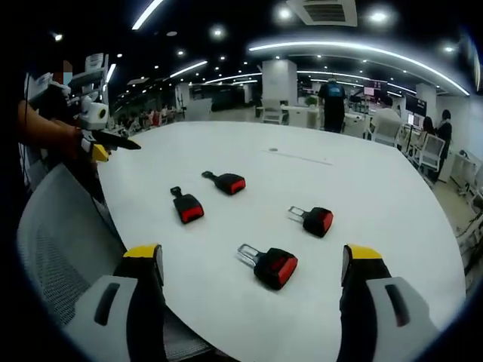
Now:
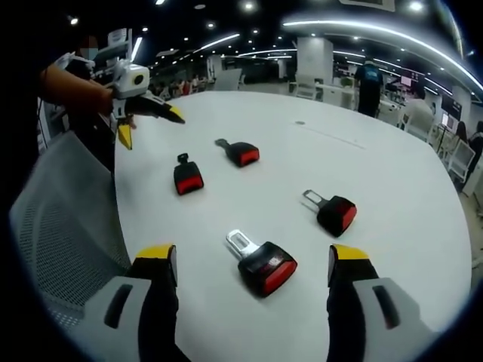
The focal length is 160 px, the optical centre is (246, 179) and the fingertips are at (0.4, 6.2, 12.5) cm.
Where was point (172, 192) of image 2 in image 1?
[176, 222]
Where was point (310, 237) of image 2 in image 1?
[301, 240]
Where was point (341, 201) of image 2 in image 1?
[320, 211]
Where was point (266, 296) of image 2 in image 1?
[280, 288]
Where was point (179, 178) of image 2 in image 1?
[181, 209]
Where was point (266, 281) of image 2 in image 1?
[278, 274]
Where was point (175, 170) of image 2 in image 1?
[175, 202]
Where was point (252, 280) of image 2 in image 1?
[267, 276]
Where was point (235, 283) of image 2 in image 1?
[253, 285]
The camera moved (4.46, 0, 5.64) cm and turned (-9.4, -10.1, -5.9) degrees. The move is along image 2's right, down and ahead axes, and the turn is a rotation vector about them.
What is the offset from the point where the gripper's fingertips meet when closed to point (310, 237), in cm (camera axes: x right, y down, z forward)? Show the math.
In image 1: (301, 240)
Lens distortion: too large to triangulate
Depth by eye ≈ 19.9 cm
Right of the camera ≈ 8.8 cm
Down from the camera ≈ 8.0 cm
From the fingertips = (right, down, depth) − fingertips = (8.8, 8.0, 19.9) − (0.4, 6.2, 12.5) = (8.4, 1.8, 7.4) cm
If I closed now, would that point be between the fingertips? no
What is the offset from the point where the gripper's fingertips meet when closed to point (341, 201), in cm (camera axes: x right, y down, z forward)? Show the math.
In image 1: (320, 211)
Lens distortion: too large to triangulate
Depth by eye ≈ 20.6 cm
Right of the camera ≈ 14.0 cm
Down from the camera ≈ 3.3 cm
From the fingertips = (right, down, depth) − fingertips = (14.0, 3.3, 20.6) − (0.4, 6.2, 12.5) = (13.6, -2.9, 8.1) cm
If I closed now, would that point be between the fingertips? no
